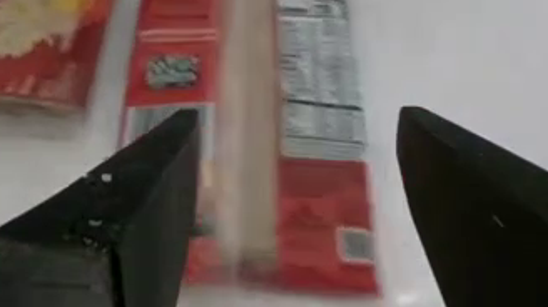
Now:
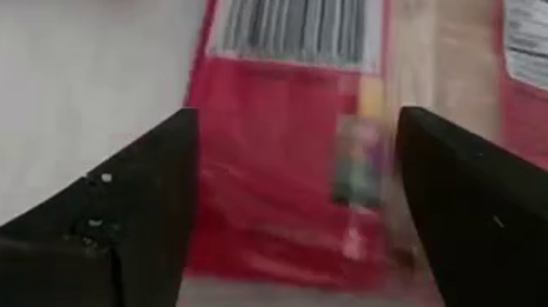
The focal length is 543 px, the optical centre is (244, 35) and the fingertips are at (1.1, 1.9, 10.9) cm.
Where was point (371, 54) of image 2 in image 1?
[209, 150]
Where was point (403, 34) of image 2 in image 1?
[225, 136]
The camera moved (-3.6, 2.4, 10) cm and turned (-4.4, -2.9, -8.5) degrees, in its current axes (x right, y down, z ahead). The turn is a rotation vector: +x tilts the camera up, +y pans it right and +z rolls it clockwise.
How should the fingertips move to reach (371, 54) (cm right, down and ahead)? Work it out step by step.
Match in image 1: (209, 150)
Lens distortion: small
With the camera's turn undone = (209, 150) rotated by (4.4, 2.9, 8.5) degrees = (223, 103)
Disparity in x = 223 - 371 = -148 px
Pixels from centre = 223 - 244 = -21 px
Depth = (focal length * move right - pixels from centre * move ahead) / disparity = (543 * (-3.6) - (-21) * 10) / (-148) = (-1954.8 - (-210)) / (-148) = -1744.8 / (-148) = 11.8 cm
Right of the camera = (x - centre x) * depth / focal length = (371 - 244) * 11.8 / 543 = 2.8 cm
Down from the camera = (y - centre y) * depth / focal length = (54 - 35) * 11.8 / 543 = 0.4 cm
Offset = (right, down, depth) - fingertips = (2.8, 0.4, 11.8) - (1.1, 1.9, 10.9) = (1.7, -1.5, 0.9) cm
If I closed now, would that point be between the fingertips? maybe
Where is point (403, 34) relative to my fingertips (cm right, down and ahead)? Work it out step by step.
Match in image 1: (225, 136)
Lens distortion: small
With the camera's turn undone = (225, 136) rotated by (4.4, 2.9, 8.5) degrees = (241, 92)
Disparity in x = 241 - 403 = -162 px
Pixels from centre = 241 - 244 = -3 px
Depth = (focal length * move right - pixels from centre * move ahead) / disparity = (543 * (-3.6) - (-3) * 10) / (-162) = (-1954.8 - (-30)) / (-162) = -1924.8 / (-162) = 11.9 cm
Right of the camera = (x - centre x) * depth / focal length = (403 - 244) * 11.9 / 543 = 3.5 cm
Down from the camera = (y - centre y) * depth / focal length = (34 - 35) * 11.9 / 543 = 0.0 cm
Offset = (right, down, depth) - fingertips = (3.5, 0.0, 11.9) - (1.1, 1.9, 10.9) = (2.4, -1.9, 1.0) cm
If I closed now, would that point be between the fingertips? no
